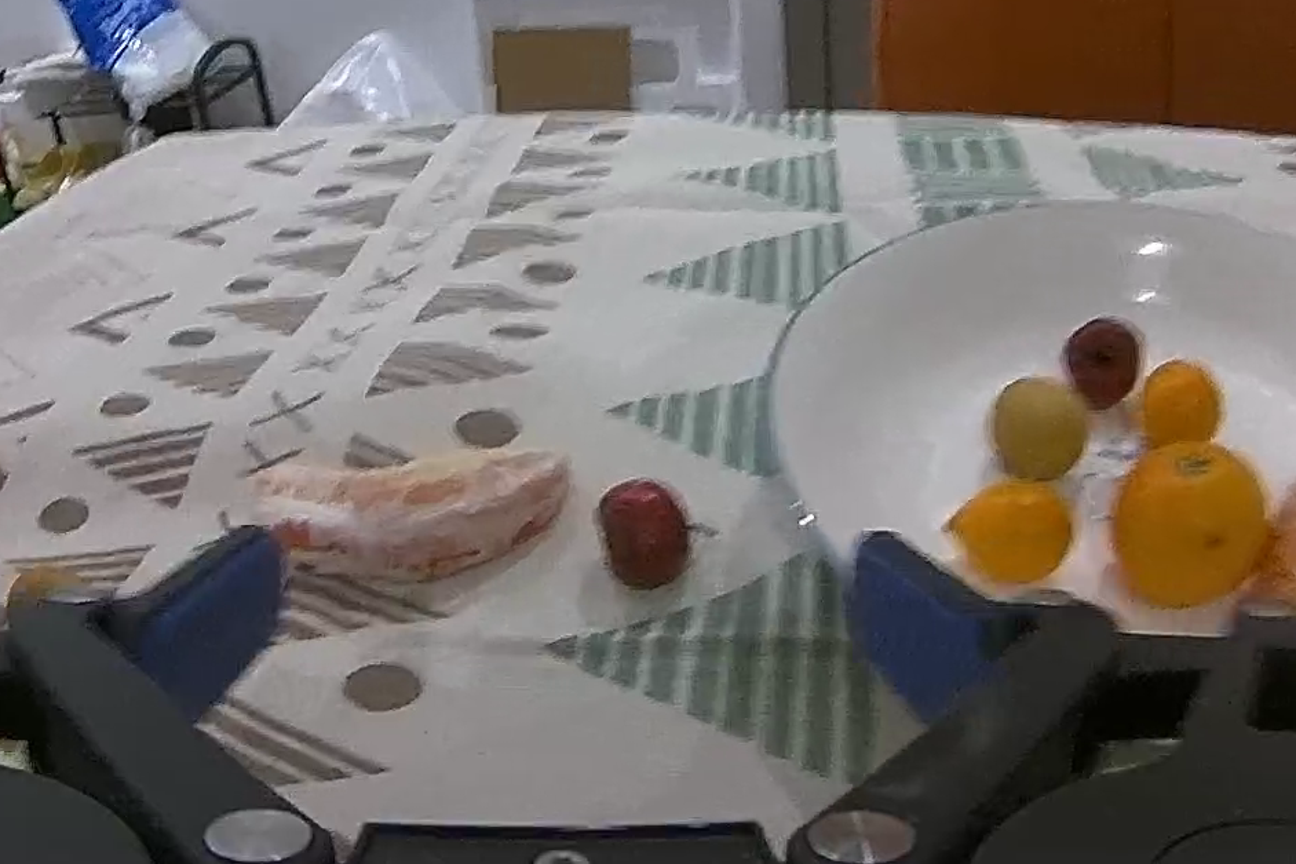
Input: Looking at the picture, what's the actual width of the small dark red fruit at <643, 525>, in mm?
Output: 20 mm
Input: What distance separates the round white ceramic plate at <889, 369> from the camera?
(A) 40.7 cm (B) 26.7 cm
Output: (B) 26.7 cm
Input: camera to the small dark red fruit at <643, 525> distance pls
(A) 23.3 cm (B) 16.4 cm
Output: (A) 23.3 cm
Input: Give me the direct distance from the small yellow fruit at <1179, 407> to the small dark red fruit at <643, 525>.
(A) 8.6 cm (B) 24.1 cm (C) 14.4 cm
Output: (C) 14.4 cm
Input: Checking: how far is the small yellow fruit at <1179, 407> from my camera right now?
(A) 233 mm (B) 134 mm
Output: (A) 233 mm
